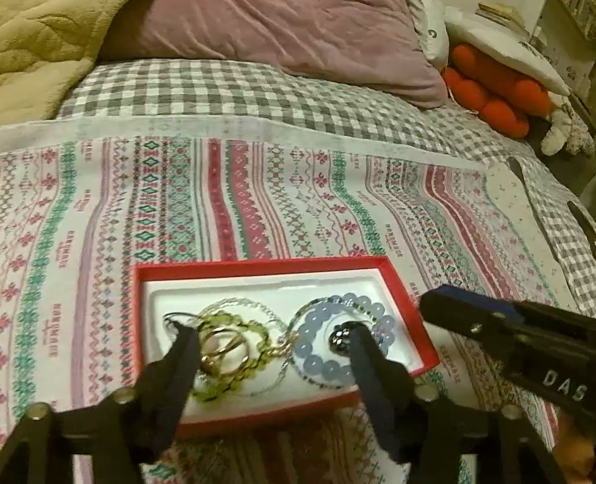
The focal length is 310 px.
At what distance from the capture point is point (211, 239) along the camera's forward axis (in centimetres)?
24.9

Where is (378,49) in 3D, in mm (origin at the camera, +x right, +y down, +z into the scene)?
(189, -435, 590)

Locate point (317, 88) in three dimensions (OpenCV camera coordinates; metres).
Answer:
(0.037, -0.257, 0.476)

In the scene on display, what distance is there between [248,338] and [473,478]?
224 mm

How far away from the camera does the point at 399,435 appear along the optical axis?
0.208 feet

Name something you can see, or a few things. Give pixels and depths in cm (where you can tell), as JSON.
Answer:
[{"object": "thin silver chain", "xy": [236, 303]}, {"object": "green bead bracelet", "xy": [258, 333]}, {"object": "pale blue bead bracelet", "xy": [321, 368]}, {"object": "purple duvet", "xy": [286, 10], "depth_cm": 48.4}, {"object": "red box", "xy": [266, 265], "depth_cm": 19.1}, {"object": "checkered sheet", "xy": [236, 91], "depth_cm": 36.7}]

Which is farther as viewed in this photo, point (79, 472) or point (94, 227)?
point (94, 227)

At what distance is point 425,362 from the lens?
181mm

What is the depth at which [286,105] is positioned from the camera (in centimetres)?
38.3

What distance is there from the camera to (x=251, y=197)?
1.032ft

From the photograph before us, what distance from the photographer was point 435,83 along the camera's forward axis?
2.204 ft

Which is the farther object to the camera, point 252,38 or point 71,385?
point 252,38

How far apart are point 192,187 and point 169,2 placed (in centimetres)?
38.6

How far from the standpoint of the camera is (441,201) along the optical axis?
41.0 centimetres

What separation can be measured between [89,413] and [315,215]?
0.268 metres

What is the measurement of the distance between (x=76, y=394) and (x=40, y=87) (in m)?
0.368

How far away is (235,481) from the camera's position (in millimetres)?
139

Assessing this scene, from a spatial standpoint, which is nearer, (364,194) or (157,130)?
(157,130)
